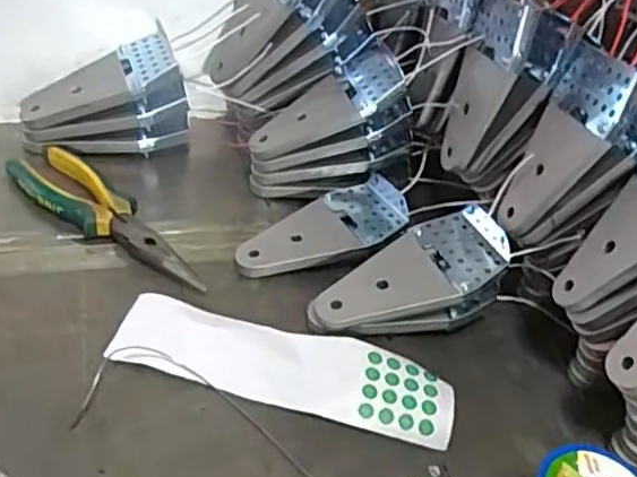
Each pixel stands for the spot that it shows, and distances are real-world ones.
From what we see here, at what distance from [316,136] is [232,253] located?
120 millimetres

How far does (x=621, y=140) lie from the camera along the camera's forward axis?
423mm

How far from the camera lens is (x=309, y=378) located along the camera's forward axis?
426 mm

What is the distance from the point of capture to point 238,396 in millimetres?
409

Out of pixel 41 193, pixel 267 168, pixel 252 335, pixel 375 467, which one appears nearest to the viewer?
pixel 375 467

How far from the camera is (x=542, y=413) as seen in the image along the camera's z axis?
1.458 feet

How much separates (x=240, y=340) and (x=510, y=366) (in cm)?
19.1

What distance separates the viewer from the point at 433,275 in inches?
18.41

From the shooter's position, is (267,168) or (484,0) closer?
(484,0)

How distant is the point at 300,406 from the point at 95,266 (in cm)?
18.5

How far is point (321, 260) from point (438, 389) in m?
0.13

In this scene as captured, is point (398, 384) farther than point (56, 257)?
No

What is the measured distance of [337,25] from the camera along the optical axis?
55.4 centimetres

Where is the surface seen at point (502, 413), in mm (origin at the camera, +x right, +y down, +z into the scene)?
(123, 116, 439)

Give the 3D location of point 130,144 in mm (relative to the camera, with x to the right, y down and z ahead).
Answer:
(-161, -81, 562)

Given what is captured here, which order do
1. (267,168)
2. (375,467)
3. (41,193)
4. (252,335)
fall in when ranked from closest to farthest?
1. (375,467)
2. (252,335)
3. (41,193)
4. (267,168)

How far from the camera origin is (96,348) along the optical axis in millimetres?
419

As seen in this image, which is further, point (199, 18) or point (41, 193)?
point (199, 18)

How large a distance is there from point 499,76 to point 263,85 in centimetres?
20.8

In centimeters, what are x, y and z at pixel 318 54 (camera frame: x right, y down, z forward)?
(0.0, -15.8, 56.1)

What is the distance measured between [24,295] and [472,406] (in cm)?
30.9

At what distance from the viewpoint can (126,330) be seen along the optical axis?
432 mm

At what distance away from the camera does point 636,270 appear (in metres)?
0.40
